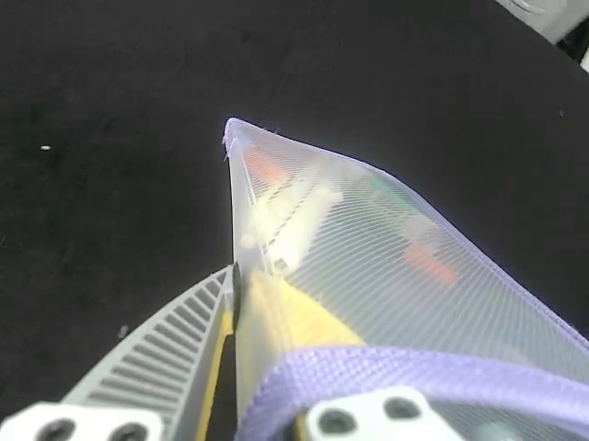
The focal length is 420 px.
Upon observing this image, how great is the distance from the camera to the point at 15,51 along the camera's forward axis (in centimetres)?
24.9

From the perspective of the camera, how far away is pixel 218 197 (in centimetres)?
26.8

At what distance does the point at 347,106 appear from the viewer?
0.284m

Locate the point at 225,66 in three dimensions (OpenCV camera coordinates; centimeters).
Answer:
(-3.9, -9.6, 27.1)

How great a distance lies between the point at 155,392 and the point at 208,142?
0.202 m

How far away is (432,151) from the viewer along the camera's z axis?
0.967 feet

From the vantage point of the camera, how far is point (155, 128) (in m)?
0.263

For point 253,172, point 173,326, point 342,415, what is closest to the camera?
point 342,415

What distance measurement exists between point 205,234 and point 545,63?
0.280 meters

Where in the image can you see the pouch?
(386,248)

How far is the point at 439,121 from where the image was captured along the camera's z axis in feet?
0.972

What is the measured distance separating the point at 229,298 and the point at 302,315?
2.4 cm

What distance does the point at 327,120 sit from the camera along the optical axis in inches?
11.09

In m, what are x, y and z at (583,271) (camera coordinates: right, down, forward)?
(0.223, 0.042, 0.314)

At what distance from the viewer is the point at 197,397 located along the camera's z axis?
0.091 metres

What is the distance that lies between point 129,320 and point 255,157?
12.6cm

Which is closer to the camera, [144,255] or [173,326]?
[173,326]

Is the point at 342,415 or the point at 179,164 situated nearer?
the point at 342,415
